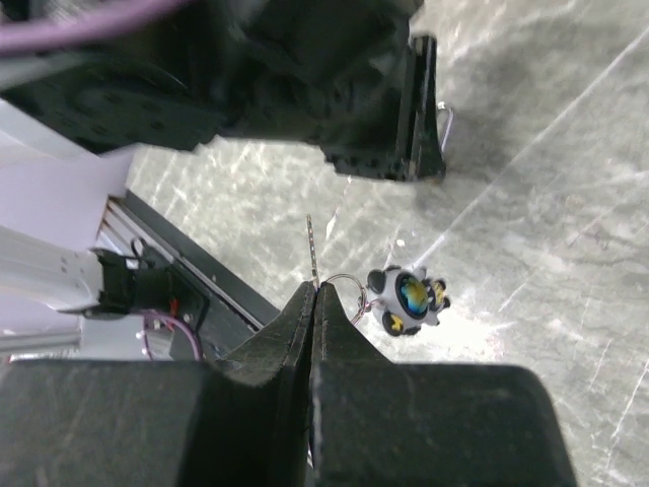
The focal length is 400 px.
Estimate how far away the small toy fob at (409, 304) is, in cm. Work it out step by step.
Physical span ≈ 2.8 cm
Endpoints: (407, 271), (411, 335)
Apparent span = √((411 - 407)² + (335 - 271)²) = 64 px
Distance = focal length × physical span / apparent span = 400 × 2.8 / 64 = 17.5 cm
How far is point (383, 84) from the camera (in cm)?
25.1
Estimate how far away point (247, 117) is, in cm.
20.1
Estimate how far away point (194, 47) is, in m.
0.180
